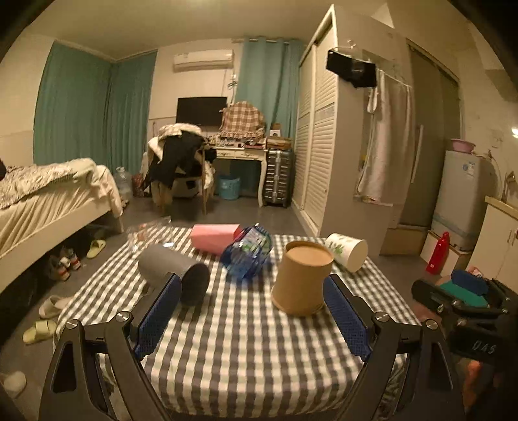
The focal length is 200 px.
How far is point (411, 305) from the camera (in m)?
0.878
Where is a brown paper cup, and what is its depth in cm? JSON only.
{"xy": [306, 262], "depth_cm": 25.1}
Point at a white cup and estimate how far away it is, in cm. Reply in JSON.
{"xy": [349, 252], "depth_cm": 34.7}
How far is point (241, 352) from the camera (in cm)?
19.7
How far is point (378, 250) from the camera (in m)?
1.418
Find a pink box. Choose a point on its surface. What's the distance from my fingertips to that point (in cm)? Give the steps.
Where the fingertips would meet: pixel (251, 273), depth: about 13.1 cm
Pink box: pixel (213, 239), depth: about 38.1 cm
Forward = object depth - fingertip depth = 38.1 - 13.1 = 25.0 cm
Right of the fingertips: about -7.5 cm
Down from the fingertips: about -0.1 cm
Total distance = sqrt(forward^2 + right^2 + down^2) = sqrt(25.0^2 + (-7.5)^2 + (-0.1)^2) = 26.1 cm
